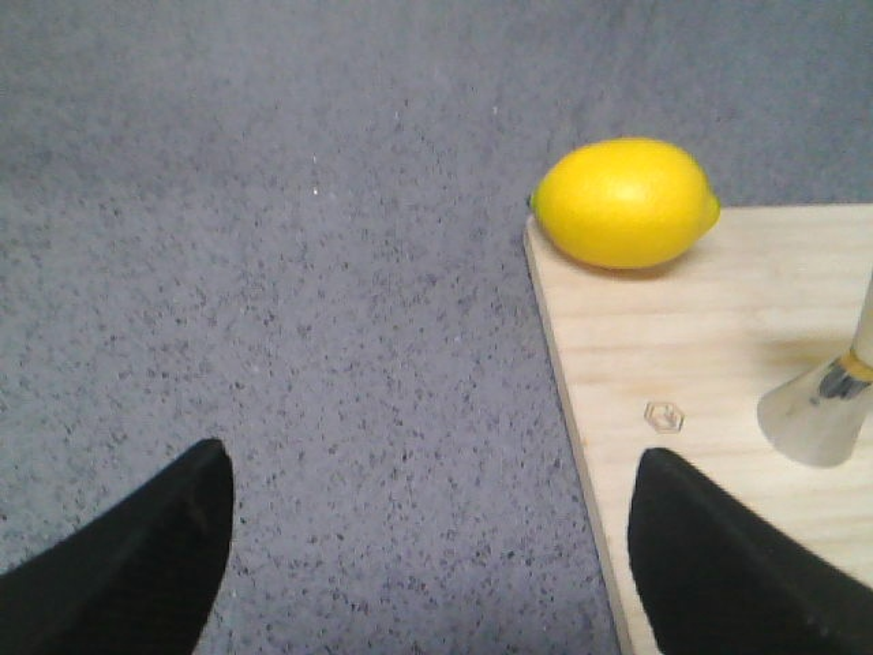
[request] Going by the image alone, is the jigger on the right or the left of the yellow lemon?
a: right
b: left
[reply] a: right
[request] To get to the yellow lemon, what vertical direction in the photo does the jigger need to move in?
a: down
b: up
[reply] b: up
